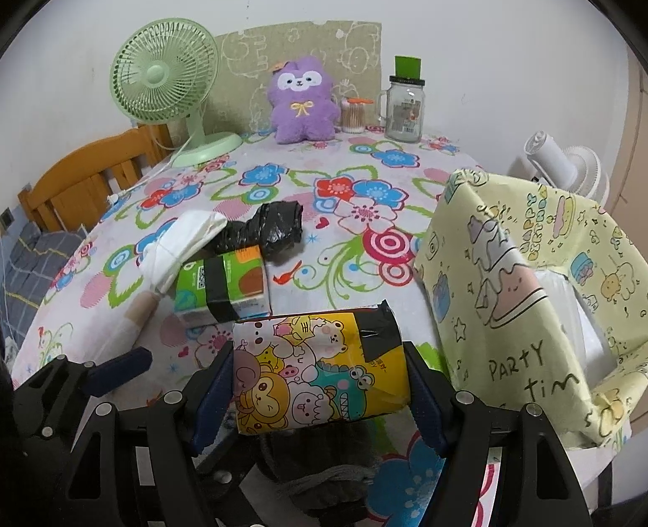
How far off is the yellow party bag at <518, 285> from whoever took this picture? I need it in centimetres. about 7.8 cm
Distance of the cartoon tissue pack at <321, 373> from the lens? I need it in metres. about 0.095 m
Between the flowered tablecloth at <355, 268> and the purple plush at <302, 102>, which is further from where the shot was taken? the purple plush
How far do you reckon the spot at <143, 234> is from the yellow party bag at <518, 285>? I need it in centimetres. about 38.0 cm
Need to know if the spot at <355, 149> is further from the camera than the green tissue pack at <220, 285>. yes
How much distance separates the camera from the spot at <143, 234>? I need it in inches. about 11.2 in
